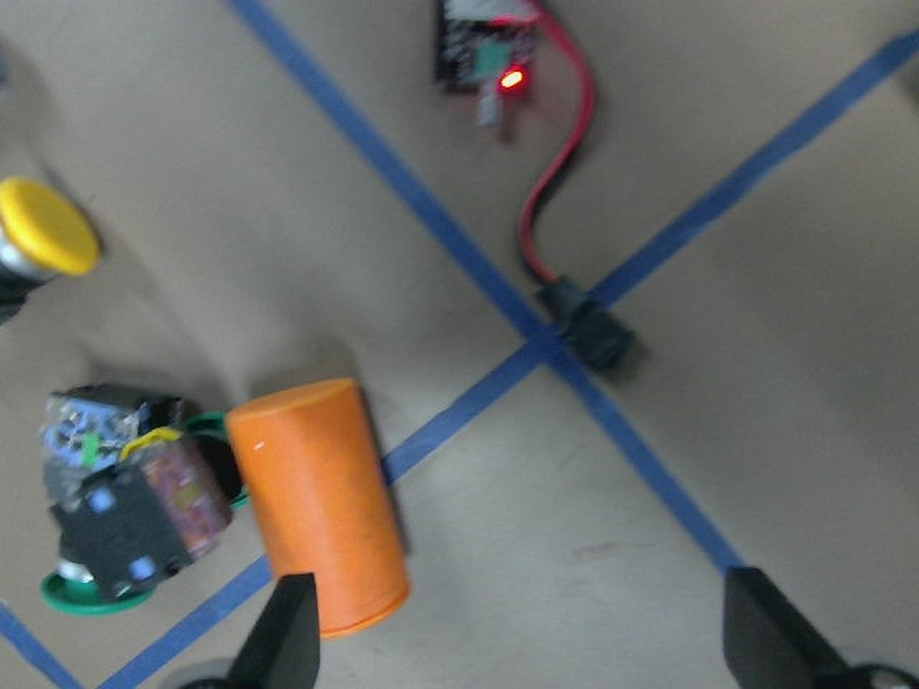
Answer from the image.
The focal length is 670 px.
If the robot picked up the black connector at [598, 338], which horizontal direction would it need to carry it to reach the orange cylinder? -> left
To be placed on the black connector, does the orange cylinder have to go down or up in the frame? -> up
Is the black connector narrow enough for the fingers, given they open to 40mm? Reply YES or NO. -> YES
